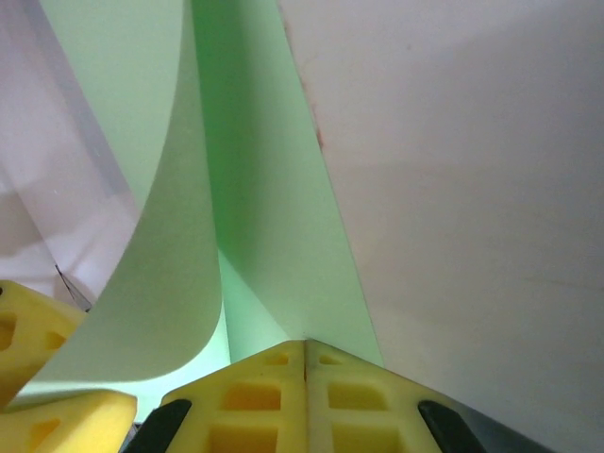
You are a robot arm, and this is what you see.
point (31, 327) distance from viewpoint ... 9.5cm.
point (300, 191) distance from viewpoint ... 6.9cm.
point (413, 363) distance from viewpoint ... 6.7cm.
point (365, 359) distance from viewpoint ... 7.8cm.
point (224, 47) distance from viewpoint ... 6.7cm.
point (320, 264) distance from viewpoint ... 7.4cm.
